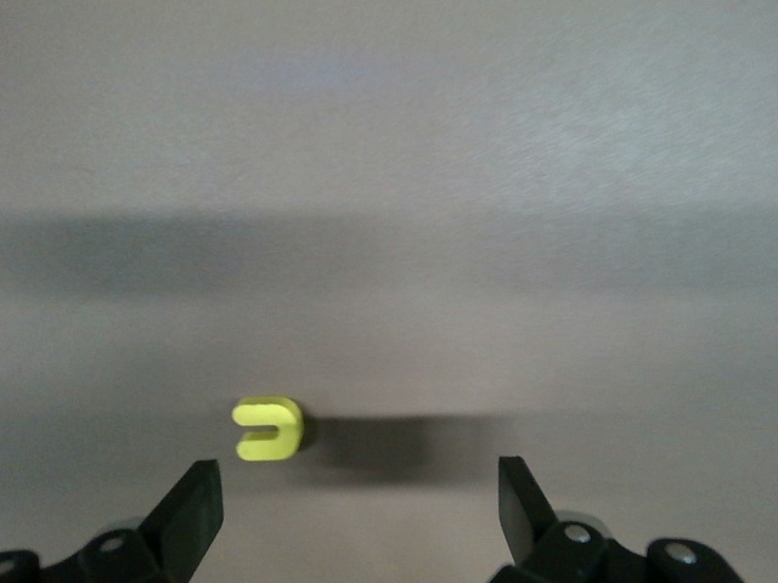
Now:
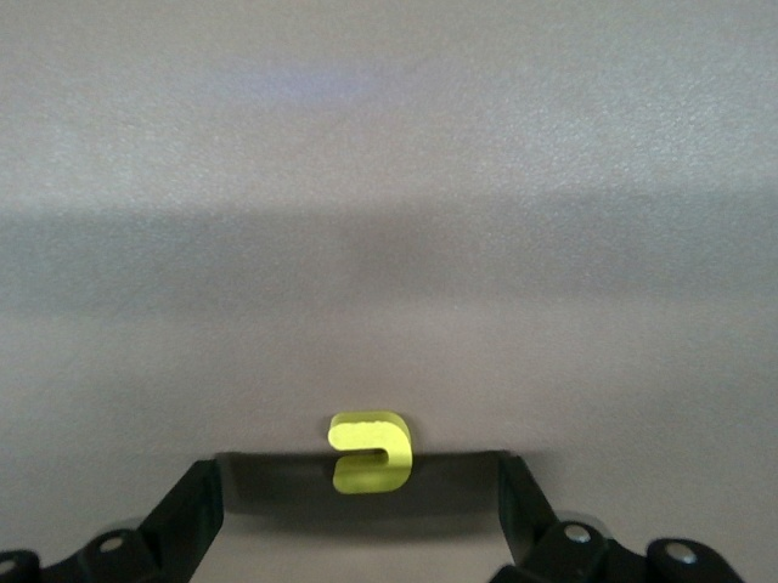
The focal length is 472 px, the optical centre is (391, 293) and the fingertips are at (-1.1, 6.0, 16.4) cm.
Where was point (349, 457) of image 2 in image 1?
[251, 431]
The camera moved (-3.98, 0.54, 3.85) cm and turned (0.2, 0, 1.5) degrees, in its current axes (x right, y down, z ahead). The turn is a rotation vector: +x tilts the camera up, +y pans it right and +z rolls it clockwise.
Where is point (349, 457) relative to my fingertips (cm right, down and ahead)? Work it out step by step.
Same point in image 1: (251, 431)
Lens distortion: small
Without the rotation = (251, 431) rotated by (-0.2, 0, -1.5) degrees = (255, 436)
Parallax in x = 255 − 349 = -94 px
Pixels from centre = 255 − 391 = -136 px
Depth = (focal length × move right − pixels from centre × move ahead) / parallax = (472 × (-3.98) − (-136) × 3.85) / (-94) = (-1878.56 − (-523.6)) / (-94) = -1354.96 / (-94) = 14.4 cm
Right of the camera = (x − centre x) × depth / focal length = (349 − 391) × 14.4 / 472 = -1.3 cm
Down from the camera = (y − centre y) × depth / focal length = (457 − 293) × 14.4 / 472 = 5.0 cm
From the fingertips = (right, down, depth) − fingertips = (-1.3, 5.0, 14.4) − (-1.1, 6.0, 16.4) = (-0.2, -1.0, -2.0) cm
Would the fingertips close on that exact spot? maybe
